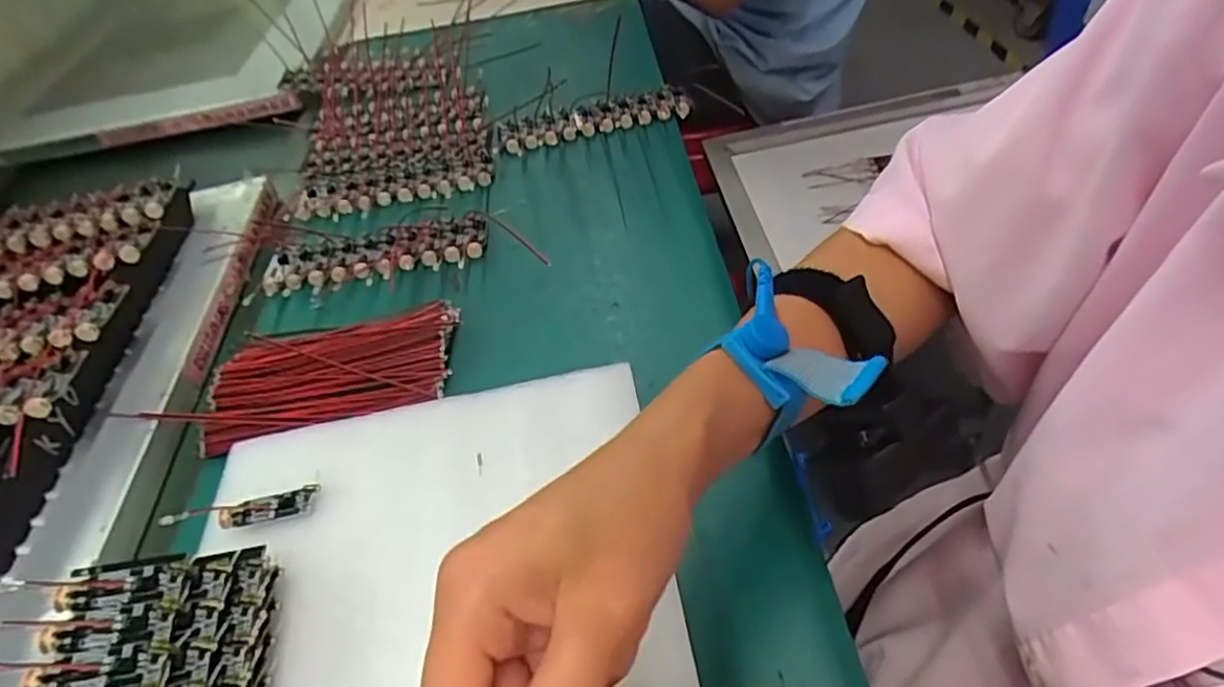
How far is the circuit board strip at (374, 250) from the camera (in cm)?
47.9
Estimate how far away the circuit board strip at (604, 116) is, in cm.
56.9
